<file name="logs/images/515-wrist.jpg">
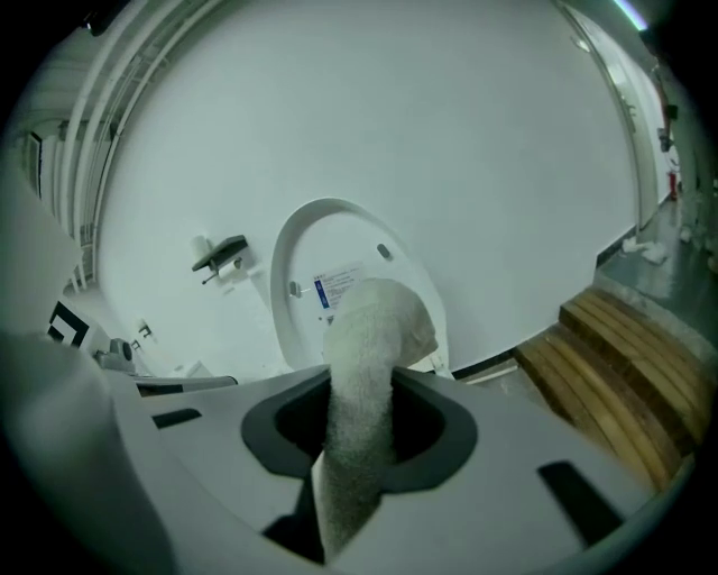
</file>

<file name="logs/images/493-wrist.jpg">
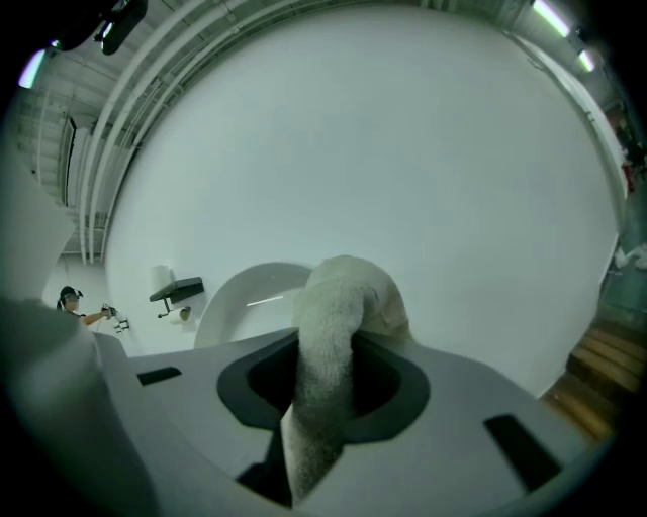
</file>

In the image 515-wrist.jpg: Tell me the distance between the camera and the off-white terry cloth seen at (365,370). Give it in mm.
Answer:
Around 76mm.
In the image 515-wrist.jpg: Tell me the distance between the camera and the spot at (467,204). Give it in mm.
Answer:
I'd say 496mm.
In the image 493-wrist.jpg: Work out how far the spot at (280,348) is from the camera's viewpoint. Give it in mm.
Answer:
About 71mm from the camera.
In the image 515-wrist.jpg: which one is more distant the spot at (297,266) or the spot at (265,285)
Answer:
The spot at (265,285), it's more distant.
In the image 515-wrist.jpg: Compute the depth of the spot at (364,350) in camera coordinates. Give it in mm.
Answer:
Depth: 82mm.
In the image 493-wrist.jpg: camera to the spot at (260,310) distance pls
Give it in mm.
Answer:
Roughly 207mm from the viewpoint.
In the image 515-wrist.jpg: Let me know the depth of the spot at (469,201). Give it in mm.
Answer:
I'd estimate 491mm.
